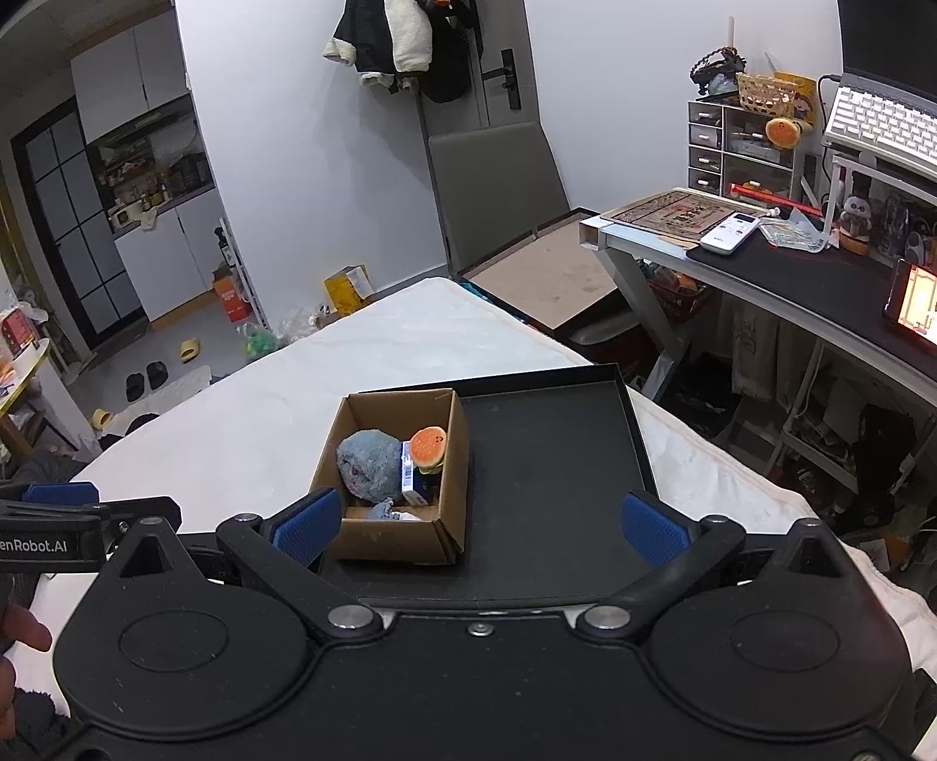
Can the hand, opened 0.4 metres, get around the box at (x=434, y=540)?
yes
